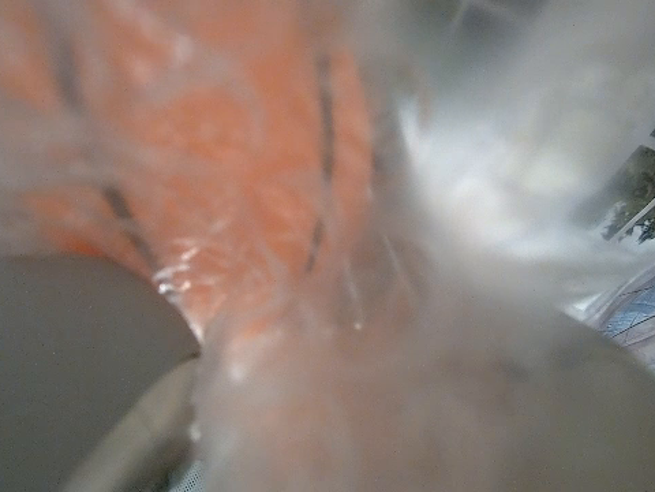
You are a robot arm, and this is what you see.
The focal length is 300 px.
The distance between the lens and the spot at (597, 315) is 22.5 in.
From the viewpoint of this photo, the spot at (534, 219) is 18.5 in away.
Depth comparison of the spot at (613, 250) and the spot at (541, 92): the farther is the spot at (613, 250).
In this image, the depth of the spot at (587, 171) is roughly 16.3 in.
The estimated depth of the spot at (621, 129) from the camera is 15.3 in.
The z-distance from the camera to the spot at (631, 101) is 14.7 in.
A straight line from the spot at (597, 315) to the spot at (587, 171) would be 11.5 in long.
